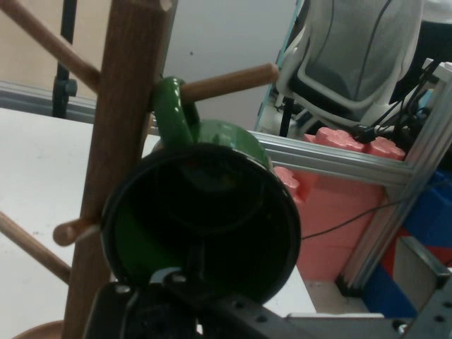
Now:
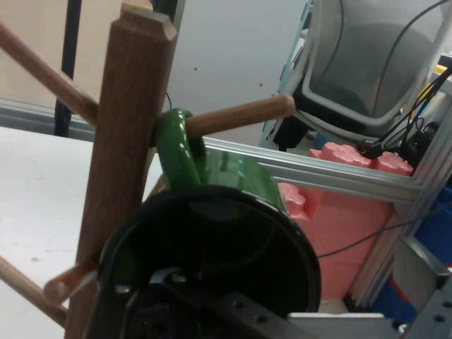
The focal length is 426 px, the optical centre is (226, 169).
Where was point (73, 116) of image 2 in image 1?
[70, 98]
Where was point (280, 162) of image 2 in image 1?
[276, 146]
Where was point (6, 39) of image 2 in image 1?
[16, 11]
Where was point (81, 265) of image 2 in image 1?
[86, 218]
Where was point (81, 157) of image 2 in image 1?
[79, 138]
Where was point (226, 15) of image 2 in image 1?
out of view
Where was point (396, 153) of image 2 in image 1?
[389, 138]
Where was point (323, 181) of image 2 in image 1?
[317, 164]
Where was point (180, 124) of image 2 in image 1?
[175, 90]
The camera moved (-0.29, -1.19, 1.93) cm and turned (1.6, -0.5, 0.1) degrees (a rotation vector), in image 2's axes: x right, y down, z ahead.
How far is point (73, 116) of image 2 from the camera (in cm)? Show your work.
In image 1: (70, 98)
Lens distortion: small
Corrected for the turn = (70, 98) rotated by (-1.6, 0.5, -0.1) degrees = (75, 111)
Shift in y = 111 − 116 = -5 px, too small to triangulate
Depth ≈ 89.4 cm
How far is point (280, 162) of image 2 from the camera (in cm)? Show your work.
In image 1: (276, 146)
Lens distortion: small
Corrected for the turn = (276, 146) rotated by (-1.6, 0.5, -0.1) degrees = (280, 158)
Shift in y = 158 − 162 = -4 px, too small to triangulate
Depth ≈ 104.9 cm
